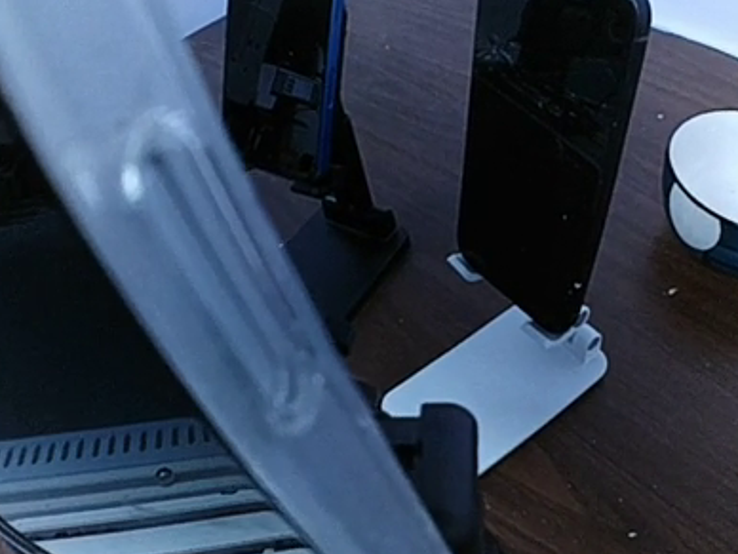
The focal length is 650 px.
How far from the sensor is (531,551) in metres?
0.27

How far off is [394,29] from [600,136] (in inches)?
18.25

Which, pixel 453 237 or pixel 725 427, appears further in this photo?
pixel 453 237

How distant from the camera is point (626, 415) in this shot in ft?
1.00

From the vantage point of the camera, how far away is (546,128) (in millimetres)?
220

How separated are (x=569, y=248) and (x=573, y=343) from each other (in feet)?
0.35

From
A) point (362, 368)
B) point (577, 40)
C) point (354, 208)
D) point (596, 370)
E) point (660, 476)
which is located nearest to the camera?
point (577, 40)

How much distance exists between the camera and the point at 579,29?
189 millimetres

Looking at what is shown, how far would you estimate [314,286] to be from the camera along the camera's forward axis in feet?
1.29

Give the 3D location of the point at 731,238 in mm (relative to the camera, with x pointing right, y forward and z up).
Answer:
(190, 303, 19)

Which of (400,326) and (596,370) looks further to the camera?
(400,326)

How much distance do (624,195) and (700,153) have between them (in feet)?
0.22

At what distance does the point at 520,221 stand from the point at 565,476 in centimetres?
13.0

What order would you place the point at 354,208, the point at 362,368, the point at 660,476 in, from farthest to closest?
the point at 354,208, the point at 362,368, the point at 660,476

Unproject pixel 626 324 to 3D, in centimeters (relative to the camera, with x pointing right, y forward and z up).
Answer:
(14.4, 34.1, -2.8)

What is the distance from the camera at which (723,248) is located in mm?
312

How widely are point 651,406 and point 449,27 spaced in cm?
43.2

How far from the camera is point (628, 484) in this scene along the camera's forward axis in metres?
0.28

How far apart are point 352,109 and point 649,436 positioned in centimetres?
35.2

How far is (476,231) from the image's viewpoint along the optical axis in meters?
0.28

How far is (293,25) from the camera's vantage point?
0.959 ft

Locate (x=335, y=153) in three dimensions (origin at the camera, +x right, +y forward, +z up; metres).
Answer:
(-0.017, 0.318, 0.061)

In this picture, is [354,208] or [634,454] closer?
[634,454]
